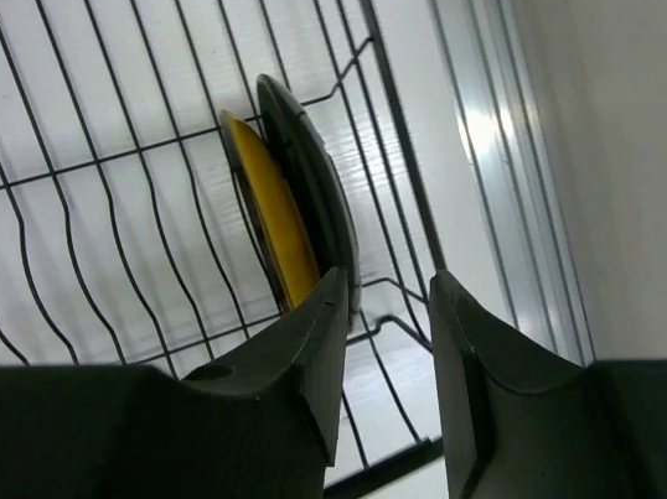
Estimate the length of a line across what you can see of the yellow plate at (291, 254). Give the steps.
Real size: about 1.6 cm
Edge pixels: (258, 210), (293, 199)
Apparent size = sqrt((293 - 258)^2 + (210 - 199)^2) = 37 px
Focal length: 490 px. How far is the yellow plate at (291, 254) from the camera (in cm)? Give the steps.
Depth = focal length * real size / apparent size = 490 * 1.6 / 37 = 21.2 cm
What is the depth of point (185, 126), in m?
0.326
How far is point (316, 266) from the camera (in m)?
0.212
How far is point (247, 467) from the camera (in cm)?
5.6
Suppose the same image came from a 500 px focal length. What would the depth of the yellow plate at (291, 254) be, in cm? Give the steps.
Depth = focal length * real size / apparent size = 500 * 1.6 / 37 = 21.6 cm
